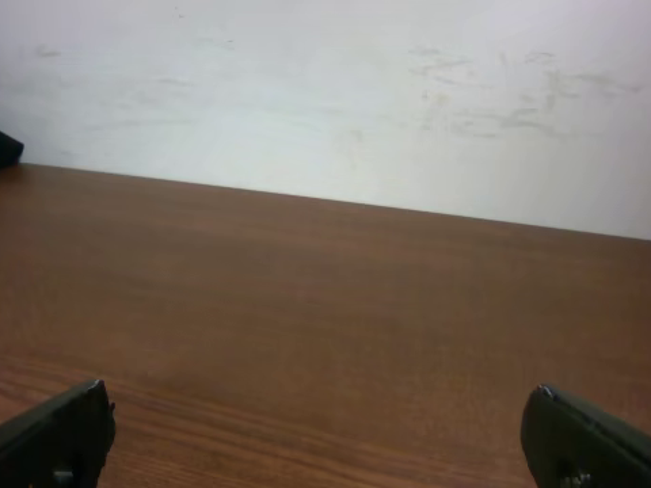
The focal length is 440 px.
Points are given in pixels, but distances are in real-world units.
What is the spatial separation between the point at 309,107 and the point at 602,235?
0.427 meters

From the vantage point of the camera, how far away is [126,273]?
44.8cm

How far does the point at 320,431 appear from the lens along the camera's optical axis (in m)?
0.295

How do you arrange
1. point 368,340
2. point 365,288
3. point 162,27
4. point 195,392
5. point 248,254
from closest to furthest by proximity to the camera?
point 195,392
point 368,340
point 365,288
point 248,254
point 162,27

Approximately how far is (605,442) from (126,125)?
707 mm

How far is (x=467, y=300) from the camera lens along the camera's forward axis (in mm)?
440

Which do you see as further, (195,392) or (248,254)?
(248,254)

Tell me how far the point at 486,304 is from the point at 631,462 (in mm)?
388

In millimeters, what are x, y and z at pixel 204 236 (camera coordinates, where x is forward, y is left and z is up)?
(524, 145, 9)

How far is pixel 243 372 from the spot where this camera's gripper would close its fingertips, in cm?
25.9

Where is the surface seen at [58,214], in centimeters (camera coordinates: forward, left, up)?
(55.3, 34.1, 3.7)

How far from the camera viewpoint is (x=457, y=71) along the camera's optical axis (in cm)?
54.0

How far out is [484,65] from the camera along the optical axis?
53.2 centimetres

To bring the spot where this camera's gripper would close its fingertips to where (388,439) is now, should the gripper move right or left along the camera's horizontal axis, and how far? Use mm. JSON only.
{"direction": "right", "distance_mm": 44}

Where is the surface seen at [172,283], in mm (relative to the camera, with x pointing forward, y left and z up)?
(435, 152, -40)

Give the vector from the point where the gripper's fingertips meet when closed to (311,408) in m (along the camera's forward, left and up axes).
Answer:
(0.217, 0.008, -0.082)

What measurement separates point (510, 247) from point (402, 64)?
0.263 metres

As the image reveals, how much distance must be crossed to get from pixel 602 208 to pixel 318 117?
15.59 inches

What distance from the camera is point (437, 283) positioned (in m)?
0.462

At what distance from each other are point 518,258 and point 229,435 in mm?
386

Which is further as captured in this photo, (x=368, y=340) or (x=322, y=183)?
(x=322, y=183)

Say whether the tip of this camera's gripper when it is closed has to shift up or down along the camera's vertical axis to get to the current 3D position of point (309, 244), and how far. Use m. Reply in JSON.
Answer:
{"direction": "up", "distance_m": 0.034}

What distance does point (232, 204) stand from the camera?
2.005 ft

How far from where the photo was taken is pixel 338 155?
615 mm

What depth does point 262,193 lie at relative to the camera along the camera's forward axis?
2.136 feet

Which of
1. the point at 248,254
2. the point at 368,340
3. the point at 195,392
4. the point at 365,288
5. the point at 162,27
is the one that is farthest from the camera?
the point at 162,27
